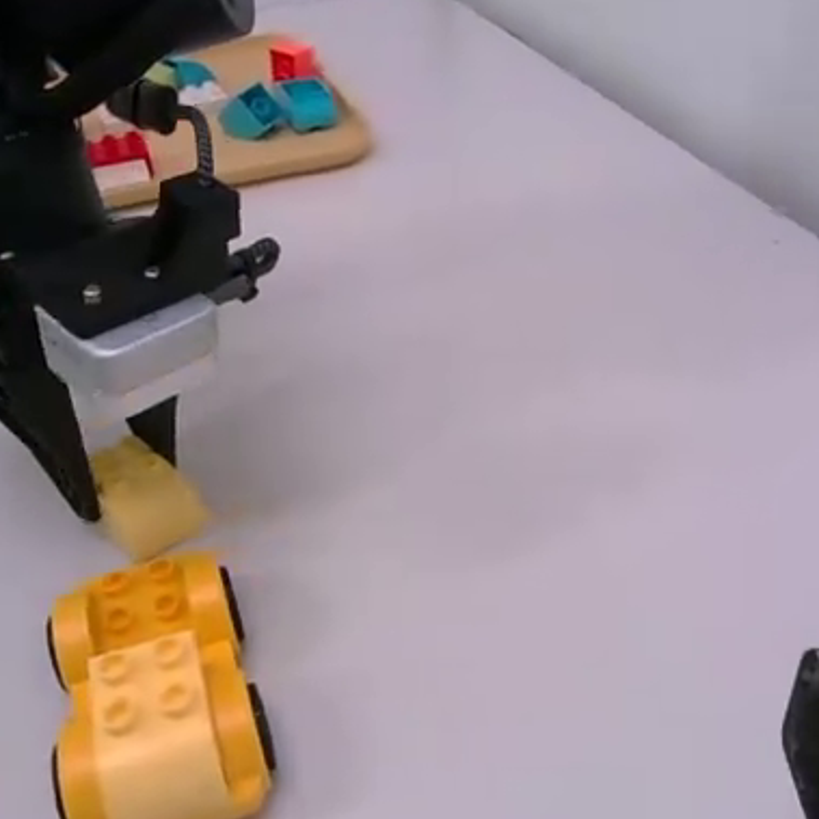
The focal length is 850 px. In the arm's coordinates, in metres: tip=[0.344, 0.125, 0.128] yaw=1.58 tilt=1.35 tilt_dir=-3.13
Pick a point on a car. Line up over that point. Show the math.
Car: at (156, 727)
Where the gripper would land: below the image
Offset right in the image ≈ -0.065 m
Offset up in the image ≈ 0.071 m
Image right, in the arm's axes = (cos(yaw), sin(yaw)) = (cos(1.58), sin(1.58)) = (-0.009, 1.000)
Image up, in the arm's axes = (-sin(yaw), cos(yaw)) = (-1.000, -0.009)
Move = offset right × image right + offset up × image up = -0.065 × (-0.009, 1.000) + 0.071 × (-1.000, -0.009) = (-0.070, -0.066) m
Target = tip + move = (0.344, 0.125) + (-0.070, -0.066) = (0.274, 0.059) m
Length of the move = √((-0.070)² + (-0.066)²) = 0.096 m
Lined up before moving (within 0.02 m)? 0.096 ≥ 0.02, so no
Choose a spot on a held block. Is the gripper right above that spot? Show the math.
Held block: at (143, 498)
Where the gripper would land: below the image
Offset right in the image ≈ -0.095 m
Offset up in the image ≈ 0.178 m
Image right, in the arm's axes = (cos(yaw), sin(yaw)) = (cos(1.58), sin(1.58)) = (-0.009, 1.000)
Image up, in the arm's axes = (-sin(yaw), cos(yaw)) = (-1.000, -0.009)
Move = offset right × image right + offset up × image up = -0.095 × (-0.009, 1.000) + 0.178 × (-1.000, -0.009) = (-0.177, -0.097) m
Target = tip + move = (0.344, 0.125) + (-0.177, -0.097) = (0.167, 0.028) m
Length of the move = √((-0.177)² + (-0.097)²) = 0.202 m
Lined up (within 0.02 m)? 0.202 ≥ 0.02, so no
